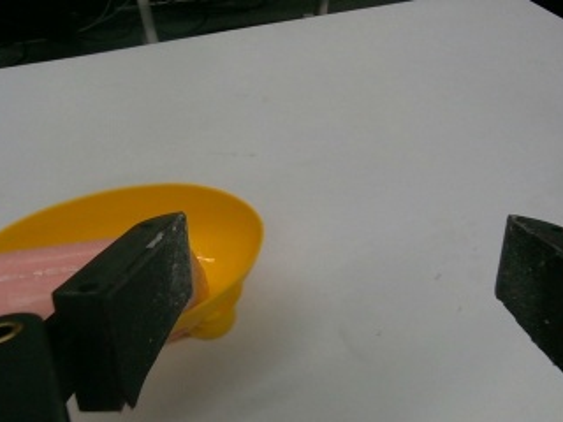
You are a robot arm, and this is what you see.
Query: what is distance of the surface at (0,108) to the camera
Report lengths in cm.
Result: Close to 31.1 cm.
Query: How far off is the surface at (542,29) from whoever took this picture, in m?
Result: I'd estimate 0.436 m.
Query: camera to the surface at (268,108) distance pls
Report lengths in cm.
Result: Depth: 32.1 cm.
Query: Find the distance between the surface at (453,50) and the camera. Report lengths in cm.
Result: About 39.5 cm.
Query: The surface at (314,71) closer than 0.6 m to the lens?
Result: Yes
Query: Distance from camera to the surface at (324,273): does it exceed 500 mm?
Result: No
